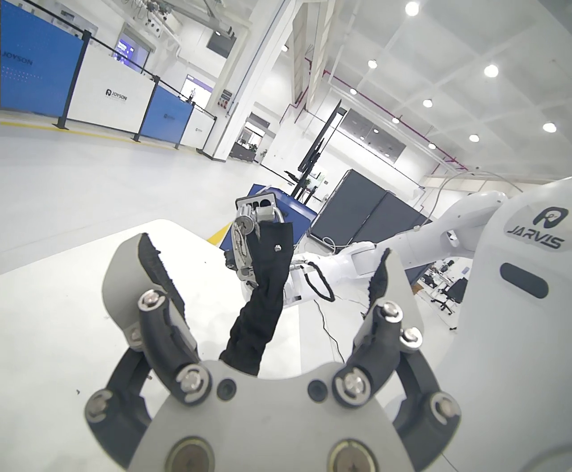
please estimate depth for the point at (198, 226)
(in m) 2.311 m
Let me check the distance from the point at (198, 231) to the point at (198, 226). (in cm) 12.7 cm
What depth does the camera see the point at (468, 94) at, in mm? 3662 mm
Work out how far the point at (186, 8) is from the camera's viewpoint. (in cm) 419.0 cm
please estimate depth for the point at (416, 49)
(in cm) 359.3 cm
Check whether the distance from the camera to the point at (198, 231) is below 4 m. yes
